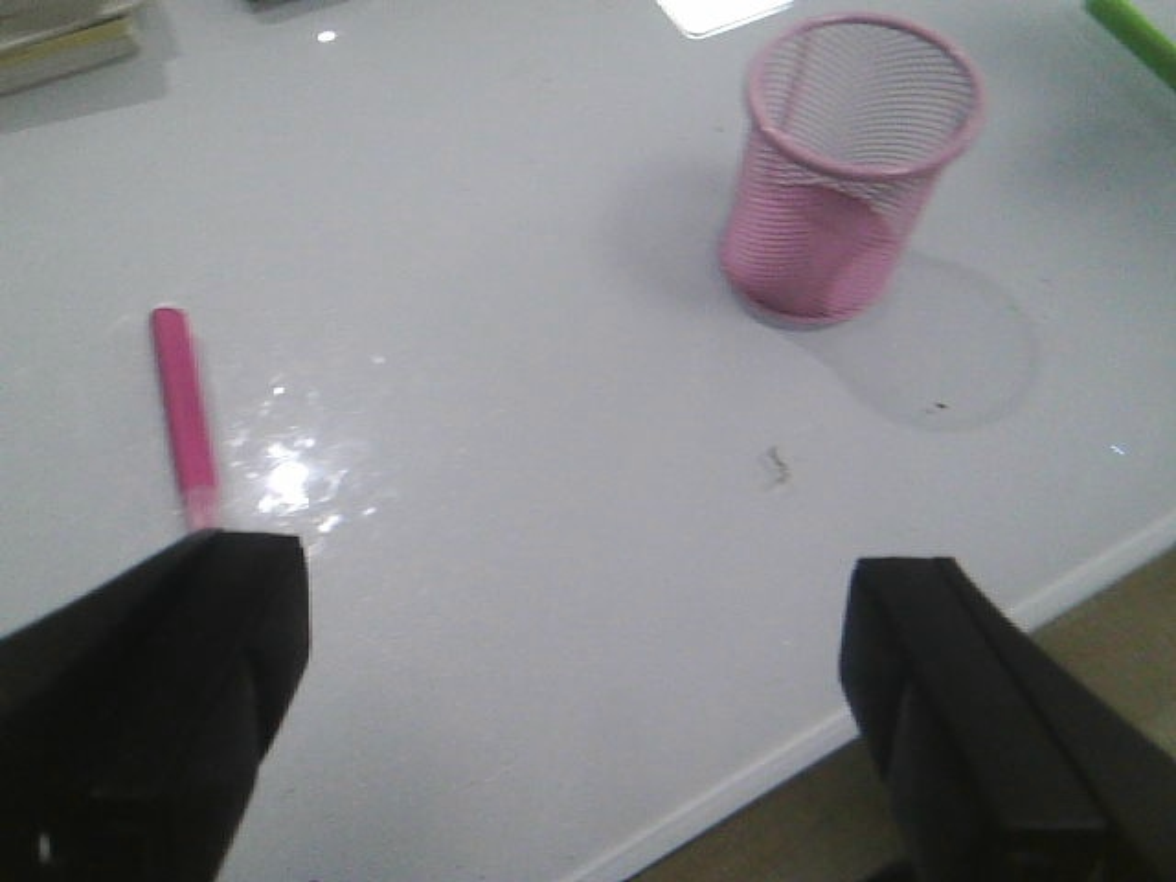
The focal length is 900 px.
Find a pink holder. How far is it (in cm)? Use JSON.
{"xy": [864, 100], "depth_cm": 38.8}
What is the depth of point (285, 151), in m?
0.471
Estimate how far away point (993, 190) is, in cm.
44.7
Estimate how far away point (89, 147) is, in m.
0.476
